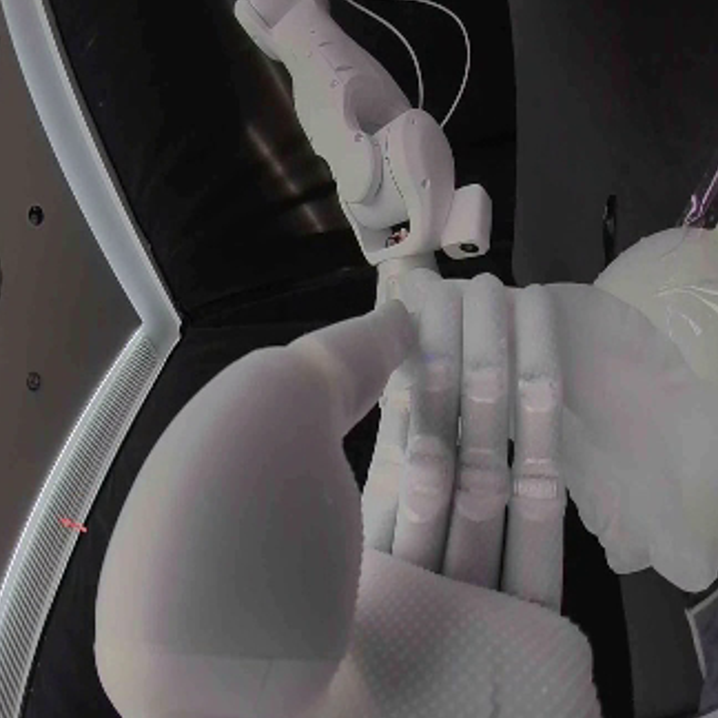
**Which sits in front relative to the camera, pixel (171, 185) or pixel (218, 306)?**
pixel (171, 185)

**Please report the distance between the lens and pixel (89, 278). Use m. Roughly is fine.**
~1.0 meters

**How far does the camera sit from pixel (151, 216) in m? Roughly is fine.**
~1.2 meters

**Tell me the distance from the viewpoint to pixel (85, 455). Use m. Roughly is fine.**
~0.9 meters

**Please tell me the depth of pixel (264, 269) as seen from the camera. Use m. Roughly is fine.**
~1.3 meters

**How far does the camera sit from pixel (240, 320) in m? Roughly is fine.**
~1.4 meters

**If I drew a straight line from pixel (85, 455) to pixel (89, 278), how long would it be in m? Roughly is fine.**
~0.6 meters

